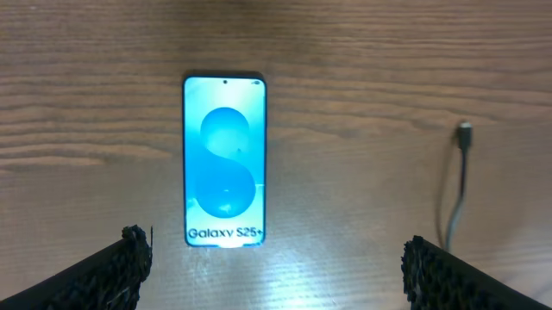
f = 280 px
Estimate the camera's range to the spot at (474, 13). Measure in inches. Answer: 11.2 inches
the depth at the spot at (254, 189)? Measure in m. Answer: 0.261 meters
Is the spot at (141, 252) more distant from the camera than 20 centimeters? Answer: no
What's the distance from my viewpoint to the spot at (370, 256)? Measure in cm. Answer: 29.5 centimeters
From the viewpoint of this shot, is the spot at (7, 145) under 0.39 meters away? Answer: yes
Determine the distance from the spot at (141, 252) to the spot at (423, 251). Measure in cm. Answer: 9.5 centimeters
